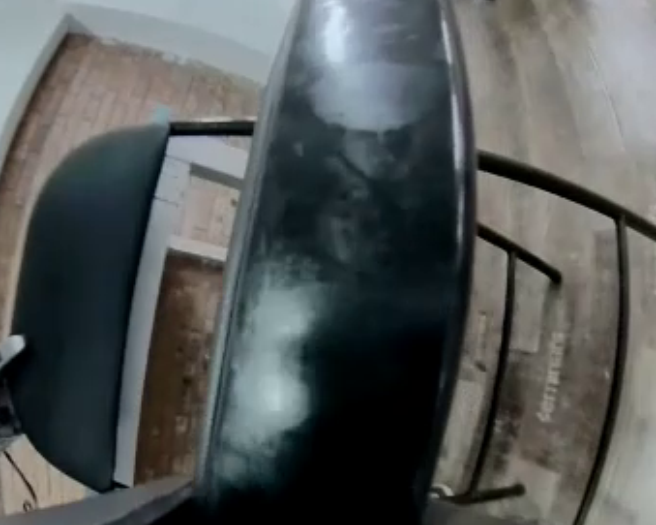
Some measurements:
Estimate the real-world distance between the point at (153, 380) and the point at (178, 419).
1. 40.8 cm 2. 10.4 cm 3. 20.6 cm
3
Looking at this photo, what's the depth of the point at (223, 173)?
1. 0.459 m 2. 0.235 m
1
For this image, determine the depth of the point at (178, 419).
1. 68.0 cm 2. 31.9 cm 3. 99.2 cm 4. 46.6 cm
3
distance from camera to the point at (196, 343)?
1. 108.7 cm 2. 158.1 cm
1
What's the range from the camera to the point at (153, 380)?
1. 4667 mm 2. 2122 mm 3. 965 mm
3
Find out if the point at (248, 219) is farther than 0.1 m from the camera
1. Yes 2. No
2
